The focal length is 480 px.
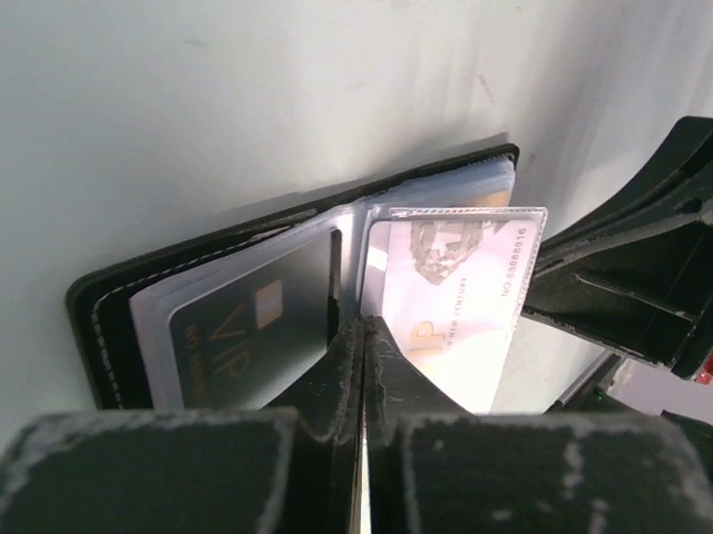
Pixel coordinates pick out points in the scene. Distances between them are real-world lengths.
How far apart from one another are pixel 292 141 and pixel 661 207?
5.91 inches

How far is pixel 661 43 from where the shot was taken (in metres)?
0.273

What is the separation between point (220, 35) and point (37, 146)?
38 millimetres

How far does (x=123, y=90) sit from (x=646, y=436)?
9.0cm

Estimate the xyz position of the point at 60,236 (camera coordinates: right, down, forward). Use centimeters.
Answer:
(-5.2, -0.5, 8.5)

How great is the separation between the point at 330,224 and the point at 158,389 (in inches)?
2.26

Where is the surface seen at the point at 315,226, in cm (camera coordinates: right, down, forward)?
(-1.0, -1.1, 12.5)

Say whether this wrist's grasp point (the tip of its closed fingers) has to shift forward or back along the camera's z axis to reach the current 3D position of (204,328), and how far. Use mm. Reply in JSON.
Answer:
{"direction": "back", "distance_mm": 41}

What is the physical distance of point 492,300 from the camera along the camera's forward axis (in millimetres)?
165

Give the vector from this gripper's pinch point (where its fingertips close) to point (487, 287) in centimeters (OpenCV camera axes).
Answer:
(4.2, -1.1, 1.2)

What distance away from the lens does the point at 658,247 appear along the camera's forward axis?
187mm

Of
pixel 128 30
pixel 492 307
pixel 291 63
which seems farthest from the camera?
pixel 492 307

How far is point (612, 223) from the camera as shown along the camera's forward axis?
0.190 metres

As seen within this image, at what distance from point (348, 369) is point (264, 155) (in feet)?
0.169

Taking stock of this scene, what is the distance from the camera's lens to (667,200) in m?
0.183

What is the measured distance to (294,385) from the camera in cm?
9.1

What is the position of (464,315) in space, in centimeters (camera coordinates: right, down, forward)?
(3.7, 1.7, 16.4)

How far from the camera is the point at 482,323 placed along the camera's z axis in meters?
0.168

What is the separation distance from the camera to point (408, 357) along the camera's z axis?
0.163 m

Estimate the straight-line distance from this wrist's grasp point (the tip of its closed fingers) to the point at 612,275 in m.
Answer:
0.109

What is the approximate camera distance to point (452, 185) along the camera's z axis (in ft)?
0.515

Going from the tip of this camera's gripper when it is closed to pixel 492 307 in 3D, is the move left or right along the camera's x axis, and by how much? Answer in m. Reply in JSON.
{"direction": "right", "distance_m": 0.045}

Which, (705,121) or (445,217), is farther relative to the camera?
(705,121)

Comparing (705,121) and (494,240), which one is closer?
(494,240)

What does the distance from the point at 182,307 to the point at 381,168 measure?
6.9 cm

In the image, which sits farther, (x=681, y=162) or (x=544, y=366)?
(x=544, y=366)

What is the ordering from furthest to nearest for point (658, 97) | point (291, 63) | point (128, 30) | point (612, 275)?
point (658, 97), point (612, 275), point (291, 63), point (128, 30)
